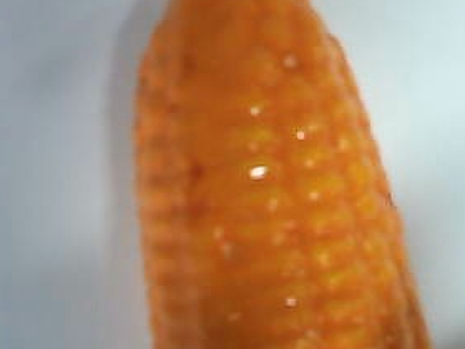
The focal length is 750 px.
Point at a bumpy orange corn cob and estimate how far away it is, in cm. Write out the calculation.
Pixel: (281, 323)
Opposite edges: (151, 339), (414, 289)
Span in pixels = √((414 - 151)² + (339 - 289)²) = 268 px
Physical span ≈ 4.2 cm
Distance from the camera = focal length · physical span / span in pixels = 750 · 4.2 / 268 = 11.8 cm
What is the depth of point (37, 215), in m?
0.145
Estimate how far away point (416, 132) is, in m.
0.153
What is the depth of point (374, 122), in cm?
15.2
